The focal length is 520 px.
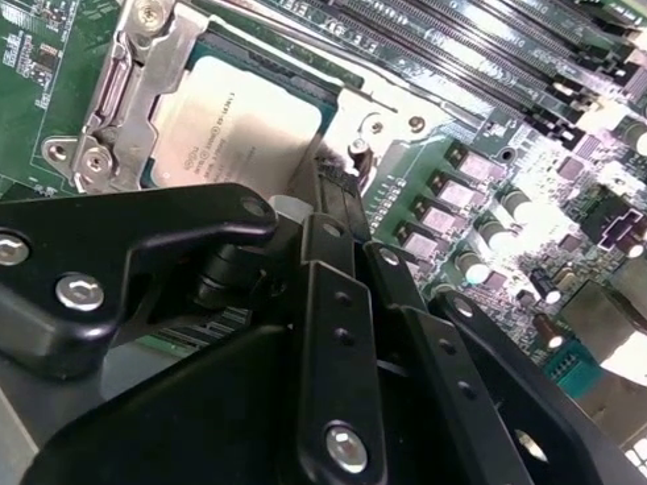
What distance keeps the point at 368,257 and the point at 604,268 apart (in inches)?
4.51

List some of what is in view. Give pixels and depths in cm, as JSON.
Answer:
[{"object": "cpu cover", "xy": [137, 78], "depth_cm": 13.8}]

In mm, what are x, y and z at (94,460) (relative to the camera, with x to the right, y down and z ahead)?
(-25, 24, 56)

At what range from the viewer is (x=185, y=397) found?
7.0 centimetres

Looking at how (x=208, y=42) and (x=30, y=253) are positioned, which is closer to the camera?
(x=30, y=253)

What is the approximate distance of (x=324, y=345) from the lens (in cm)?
8.2

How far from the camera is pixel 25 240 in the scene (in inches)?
2.92

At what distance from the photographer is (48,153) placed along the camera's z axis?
5.98 inches

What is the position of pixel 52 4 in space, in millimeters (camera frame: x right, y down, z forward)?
(-73, -64, 132)

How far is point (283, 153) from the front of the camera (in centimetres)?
15.2

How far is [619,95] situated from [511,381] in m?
0.09

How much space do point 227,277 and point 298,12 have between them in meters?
0.07

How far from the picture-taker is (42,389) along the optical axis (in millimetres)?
68

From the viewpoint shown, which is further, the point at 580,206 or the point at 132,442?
the point at 580,206

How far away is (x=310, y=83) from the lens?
14.6 cm

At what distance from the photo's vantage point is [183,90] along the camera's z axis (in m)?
0.14

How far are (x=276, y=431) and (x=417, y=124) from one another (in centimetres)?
11.2

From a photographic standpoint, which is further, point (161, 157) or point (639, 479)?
point (161, 157)
